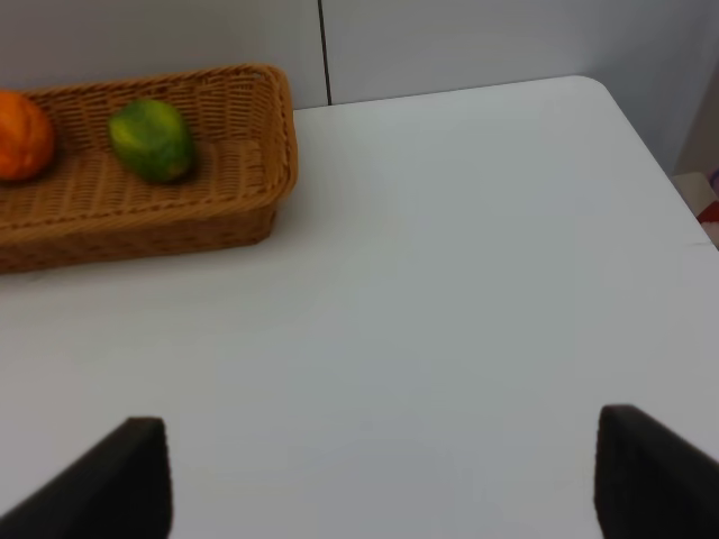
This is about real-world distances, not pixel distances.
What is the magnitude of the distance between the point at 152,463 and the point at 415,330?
0.366 m

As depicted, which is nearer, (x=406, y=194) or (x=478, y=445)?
(x=478, y=445)

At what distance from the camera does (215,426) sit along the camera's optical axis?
0.429 m

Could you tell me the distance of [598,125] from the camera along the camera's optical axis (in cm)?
62.0

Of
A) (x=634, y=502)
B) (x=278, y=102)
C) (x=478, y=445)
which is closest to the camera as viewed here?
(x=634, y=502)

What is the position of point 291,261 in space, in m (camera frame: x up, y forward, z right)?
(0.012, 0.527, -0.051)

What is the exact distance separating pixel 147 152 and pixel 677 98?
20.76 inches

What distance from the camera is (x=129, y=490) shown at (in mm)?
102

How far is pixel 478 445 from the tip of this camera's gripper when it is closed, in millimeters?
301

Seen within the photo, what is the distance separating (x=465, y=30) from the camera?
0.625 metres

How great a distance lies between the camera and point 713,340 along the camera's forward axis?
1.456 ft

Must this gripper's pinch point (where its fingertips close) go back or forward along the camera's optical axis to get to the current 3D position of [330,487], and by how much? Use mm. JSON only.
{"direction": "forward", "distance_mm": 274}

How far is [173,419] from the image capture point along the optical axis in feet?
1.427

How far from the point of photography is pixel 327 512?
384 mm

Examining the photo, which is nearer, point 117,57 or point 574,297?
point 574,297

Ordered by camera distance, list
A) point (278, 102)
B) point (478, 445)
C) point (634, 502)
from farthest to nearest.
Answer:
1. point (278, 102)
2. point (478, 445)
3. point (634, 502)

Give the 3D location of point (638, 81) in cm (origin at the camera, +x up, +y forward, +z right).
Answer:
(19.4, 68.3, 28.1)

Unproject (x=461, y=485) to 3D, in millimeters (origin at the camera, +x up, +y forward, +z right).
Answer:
(-120, 388, 59)

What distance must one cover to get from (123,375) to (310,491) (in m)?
0.160

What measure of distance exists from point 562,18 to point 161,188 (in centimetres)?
39.2

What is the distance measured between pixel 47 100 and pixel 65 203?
0.095m

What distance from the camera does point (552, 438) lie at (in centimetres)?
40.4

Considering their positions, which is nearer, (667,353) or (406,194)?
(667,353)

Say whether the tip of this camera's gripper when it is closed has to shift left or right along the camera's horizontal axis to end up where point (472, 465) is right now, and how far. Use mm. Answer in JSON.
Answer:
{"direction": "right", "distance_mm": 63}

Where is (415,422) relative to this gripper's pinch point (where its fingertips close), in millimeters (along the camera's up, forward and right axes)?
(-60, 299, 31)

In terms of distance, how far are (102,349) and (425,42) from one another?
1.284 ft

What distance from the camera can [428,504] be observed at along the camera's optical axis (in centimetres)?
38.2
